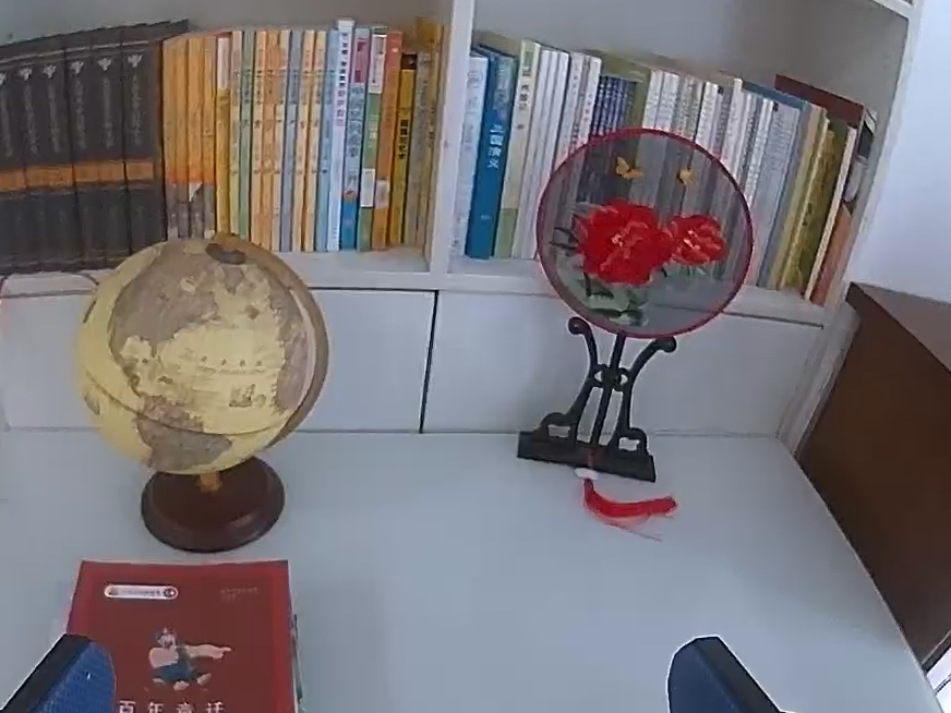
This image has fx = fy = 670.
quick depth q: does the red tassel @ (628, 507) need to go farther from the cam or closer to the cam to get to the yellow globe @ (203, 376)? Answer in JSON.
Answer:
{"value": "closer"}
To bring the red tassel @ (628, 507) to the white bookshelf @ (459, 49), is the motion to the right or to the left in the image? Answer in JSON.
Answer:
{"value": "left"}
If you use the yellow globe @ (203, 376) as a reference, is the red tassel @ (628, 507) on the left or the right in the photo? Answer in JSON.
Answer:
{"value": "right"}
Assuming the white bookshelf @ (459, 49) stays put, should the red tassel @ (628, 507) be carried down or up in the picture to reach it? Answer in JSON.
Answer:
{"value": "up"}
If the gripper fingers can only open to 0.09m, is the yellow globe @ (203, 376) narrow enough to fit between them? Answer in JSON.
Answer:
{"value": false}
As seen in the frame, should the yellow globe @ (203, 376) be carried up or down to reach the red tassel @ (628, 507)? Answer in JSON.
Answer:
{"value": "down"}
